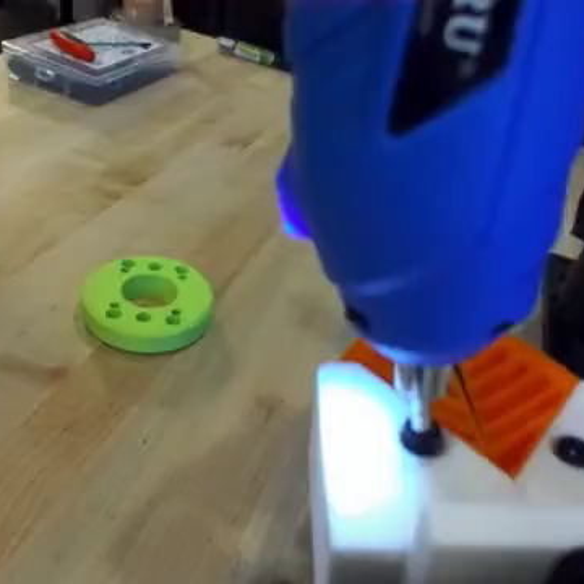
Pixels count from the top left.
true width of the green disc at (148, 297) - 84 mm
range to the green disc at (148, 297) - 424 mm
